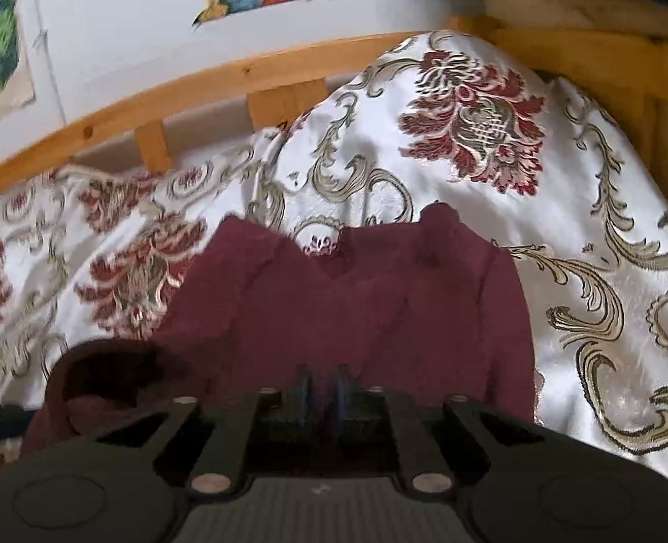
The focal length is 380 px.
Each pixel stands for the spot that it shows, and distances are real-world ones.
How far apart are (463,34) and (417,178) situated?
235mm

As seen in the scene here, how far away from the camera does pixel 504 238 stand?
0.264 m

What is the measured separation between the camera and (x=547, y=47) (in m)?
0.332

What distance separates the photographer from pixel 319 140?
1.336 feet

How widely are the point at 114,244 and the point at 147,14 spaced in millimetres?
412

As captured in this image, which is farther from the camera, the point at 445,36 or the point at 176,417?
the point at 445,36

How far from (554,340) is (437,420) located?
0.122m

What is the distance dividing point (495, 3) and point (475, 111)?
308 mm

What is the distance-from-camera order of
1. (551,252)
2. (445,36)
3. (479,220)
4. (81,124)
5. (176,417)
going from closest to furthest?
(176,417)
(551,252)
(479,220)
(445,36)
(81,124)

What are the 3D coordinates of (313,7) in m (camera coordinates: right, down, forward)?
(-0.029, -0.427, 0.498)

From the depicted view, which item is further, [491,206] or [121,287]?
[121,287]

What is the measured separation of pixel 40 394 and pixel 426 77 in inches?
19.86

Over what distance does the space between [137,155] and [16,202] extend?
0.233 metres

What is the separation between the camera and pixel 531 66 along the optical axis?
377 millimetres

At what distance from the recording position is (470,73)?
1.110 ft

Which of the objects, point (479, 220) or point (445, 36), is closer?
point (479, 220)

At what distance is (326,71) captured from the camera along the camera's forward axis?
0.497 metres

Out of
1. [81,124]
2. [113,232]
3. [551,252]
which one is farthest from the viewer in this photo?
[81,124]

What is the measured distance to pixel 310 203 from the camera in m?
0.353

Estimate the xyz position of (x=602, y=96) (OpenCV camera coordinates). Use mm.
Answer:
(266, -176, 272)

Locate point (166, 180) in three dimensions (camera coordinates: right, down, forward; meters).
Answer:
(-0.245, -0.136, 0.504)

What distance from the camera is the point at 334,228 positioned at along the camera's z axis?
33.0 centimetres

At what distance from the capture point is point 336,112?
42.3cm
